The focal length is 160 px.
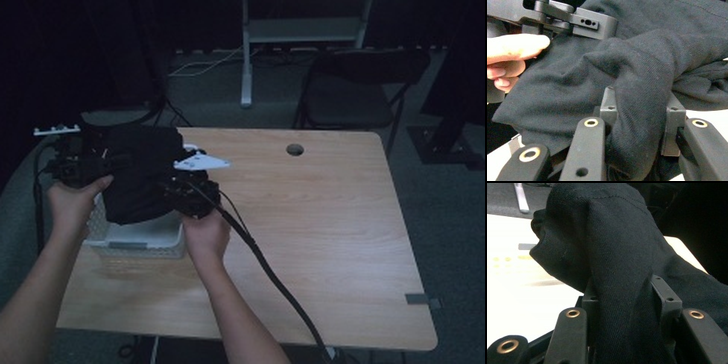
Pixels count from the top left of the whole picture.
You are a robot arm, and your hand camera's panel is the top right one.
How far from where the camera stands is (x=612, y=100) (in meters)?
0.085

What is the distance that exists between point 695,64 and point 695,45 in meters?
0.012

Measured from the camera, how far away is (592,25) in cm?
14.9

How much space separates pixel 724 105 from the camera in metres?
0.121

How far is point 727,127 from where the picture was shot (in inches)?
10.30

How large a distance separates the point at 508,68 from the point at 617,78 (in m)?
0.121

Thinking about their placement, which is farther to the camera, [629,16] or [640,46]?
[629,16]

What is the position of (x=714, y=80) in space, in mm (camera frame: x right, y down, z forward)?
(87, -8, 126)

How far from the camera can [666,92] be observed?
0.261ft

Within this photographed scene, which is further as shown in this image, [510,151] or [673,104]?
[510,151]

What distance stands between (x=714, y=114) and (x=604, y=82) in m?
0.275

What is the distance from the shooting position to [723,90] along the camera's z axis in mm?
126

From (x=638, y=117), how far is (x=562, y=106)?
50mm

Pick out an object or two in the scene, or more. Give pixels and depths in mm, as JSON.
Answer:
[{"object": "cloth", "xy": [640, 98], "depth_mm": 75}]

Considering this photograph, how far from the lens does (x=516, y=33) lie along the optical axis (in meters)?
0.163

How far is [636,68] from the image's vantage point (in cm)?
8.0

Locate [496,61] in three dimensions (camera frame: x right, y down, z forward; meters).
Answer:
(-0.094, -0.025, 0.146)

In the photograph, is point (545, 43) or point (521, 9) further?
point (545, 43)
